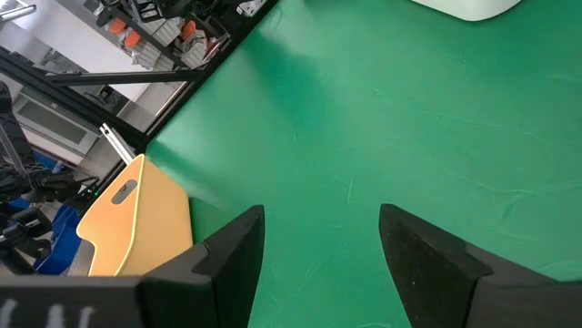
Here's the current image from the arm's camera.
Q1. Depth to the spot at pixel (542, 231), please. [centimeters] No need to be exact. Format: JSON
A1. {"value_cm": 13}

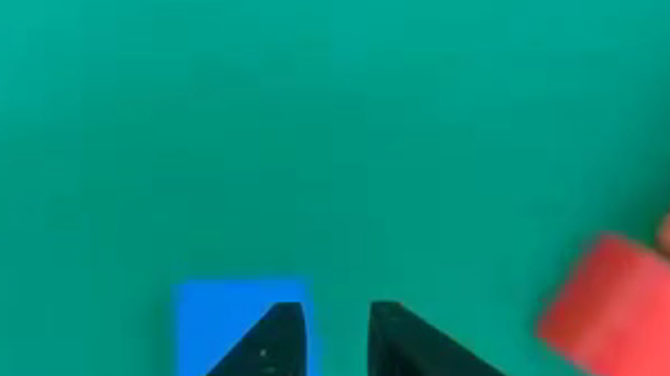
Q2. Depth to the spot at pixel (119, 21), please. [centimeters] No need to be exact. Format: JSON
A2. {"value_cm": 14}

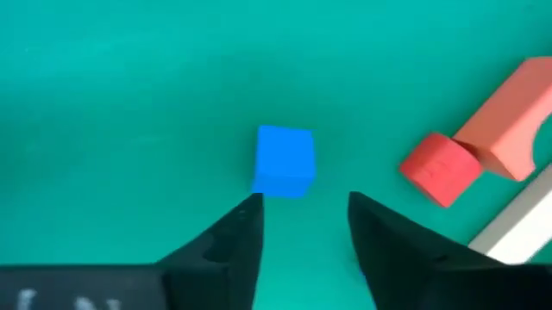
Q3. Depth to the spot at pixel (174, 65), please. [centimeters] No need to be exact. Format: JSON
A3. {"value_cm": 13}

